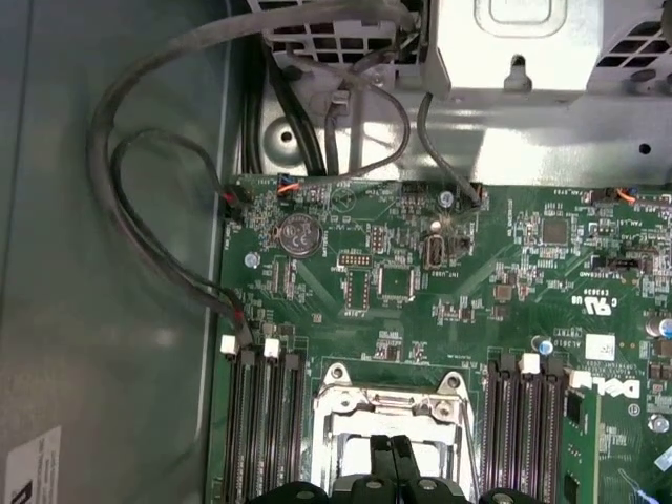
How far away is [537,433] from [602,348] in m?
0.050

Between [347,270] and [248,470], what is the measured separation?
10.9cm

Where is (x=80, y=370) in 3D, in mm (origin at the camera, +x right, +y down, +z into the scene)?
(-73, 32, 117)

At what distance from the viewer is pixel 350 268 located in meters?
0.206

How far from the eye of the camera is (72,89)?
0.108 meters

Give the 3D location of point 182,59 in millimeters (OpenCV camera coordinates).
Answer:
(-62, -79, 165)

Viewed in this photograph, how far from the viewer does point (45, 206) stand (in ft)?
0.332

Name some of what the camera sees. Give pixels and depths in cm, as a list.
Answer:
- thin cpu cover [391,401]: 19.4 cm
- green circuit board [420,303]: 20.1 cm

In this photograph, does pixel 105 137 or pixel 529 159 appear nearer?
pixel 105 137

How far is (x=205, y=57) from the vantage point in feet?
0.614

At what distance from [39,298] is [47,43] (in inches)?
2.43

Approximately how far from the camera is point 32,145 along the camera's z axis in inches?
3.80

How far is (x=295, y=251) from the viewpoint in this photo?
203 millimetres

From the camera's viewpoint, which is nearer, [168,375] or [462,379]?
[168,375]

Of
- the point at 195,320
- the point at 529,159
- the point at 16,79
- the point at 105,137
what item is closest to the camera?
the point at 16,79

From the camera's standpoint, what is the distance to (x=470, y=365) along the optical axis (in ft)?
0.647

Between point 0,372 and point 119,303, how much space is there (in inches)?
1.71

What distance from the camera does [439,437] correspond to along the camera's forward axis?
0.190 metres
